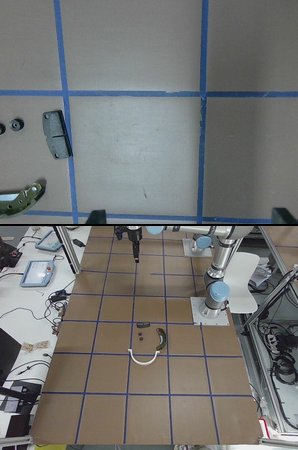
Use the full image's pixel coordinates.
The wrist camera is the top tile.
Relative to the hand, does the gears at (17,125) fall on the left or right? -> Left
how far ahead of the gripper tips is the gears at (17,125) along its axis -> Approximately 328 millimetres
